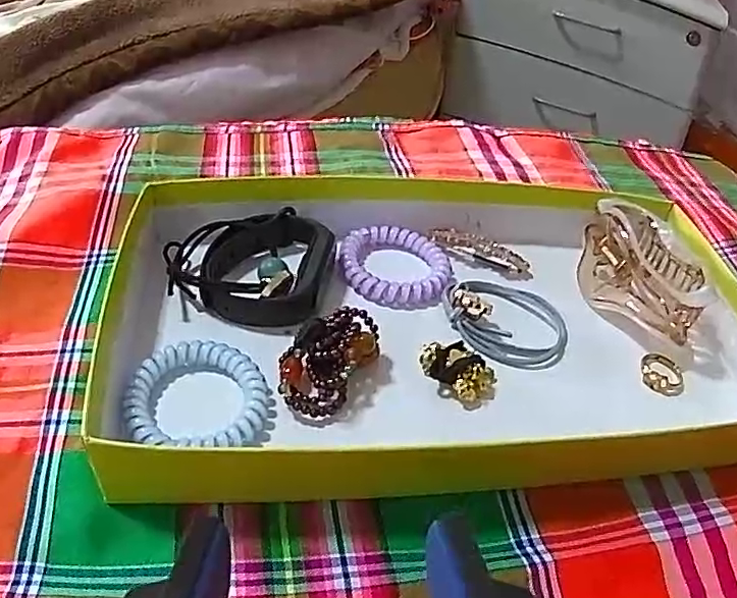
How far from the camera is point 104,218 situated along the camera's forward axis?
298 mm

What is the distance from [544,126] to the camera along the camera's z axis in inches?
36.58

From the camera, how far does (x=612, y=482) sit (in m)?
0.214

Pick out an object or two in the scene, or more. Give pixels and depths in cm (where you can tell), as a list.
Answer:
- black band (267,278)
- dark bead bracelet (329,363)
- yellow-green tray (416,470): 18.6 cm
- light-blue coil tie (197,395)
- purple coil tie (397,266)
- gold ring (660,376)

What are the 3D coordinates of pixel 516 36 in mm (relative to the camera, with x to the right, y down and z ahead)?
(224, -398, 870)

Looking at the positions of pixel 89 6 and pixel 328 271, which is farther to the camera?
pixel 89 6

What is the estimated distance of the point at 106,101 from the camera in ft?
1.570

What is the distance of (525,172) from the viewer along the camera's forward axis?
0.373 metres

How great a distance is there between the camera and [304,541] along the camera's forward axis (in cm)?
18.3

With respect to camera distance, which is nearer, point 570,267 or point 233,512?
point 233,512

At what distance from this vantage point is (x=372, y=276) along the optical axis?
270mm

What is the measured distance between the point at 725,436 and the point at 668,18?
77.1cm

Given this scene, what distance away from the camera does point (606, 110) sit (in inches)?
34.44

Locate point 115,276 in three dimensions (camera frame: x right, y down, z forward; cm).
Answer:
(-9.5, -1.0, 22.3)

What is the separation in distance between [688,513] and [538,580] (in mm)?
72

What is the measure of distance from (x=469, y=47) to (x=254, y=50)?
0.444m

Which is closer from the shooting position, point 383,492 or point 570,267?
point 383,492

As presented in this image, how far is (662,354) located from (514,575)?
0.139 meters
